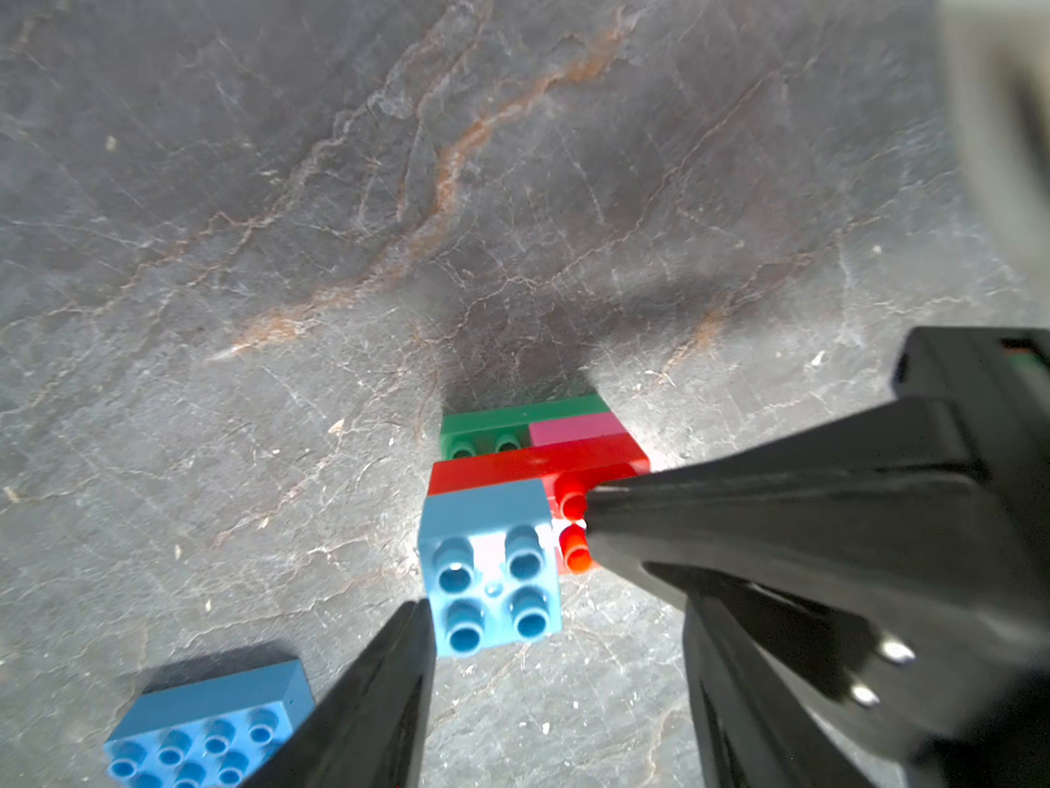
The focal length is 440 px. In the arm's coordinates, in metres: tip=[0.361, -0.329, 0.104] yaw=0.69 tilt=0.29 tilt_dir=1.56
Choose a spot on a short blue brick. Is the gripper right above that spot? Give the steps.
Short blue brick: at (487, 543)
Spot straight below the gripper: (543, 595)
Error right in the picture ~ -0.013 m
Error up in the picture ~ 0.014 m
Picture right, in the arm's axes = (cos(yaw), sin(yaw)) = (cos(0.69), sin(0.69)) = (0.771, 0.637)
Picture up, in the arm's axes = (-sin(yaw), cos(yaw)) = (-0.637, 0.771)
Move = error right * picture right + error up * picture up = -0.013 * (0.771, 0.637) + 0.014 * (-0.637, 0.771) = (-0.019, 0.003) m
New position = tip + move = (0.361, -0.329) + (-0.019, 0.003) = (0.342, -0.326) m
Distance to move = sqrt((-0.019)**2 + 0.003**2) = 0.019 m
Lined up (within 0.02 m)? 0.019 < 0.02, so yes
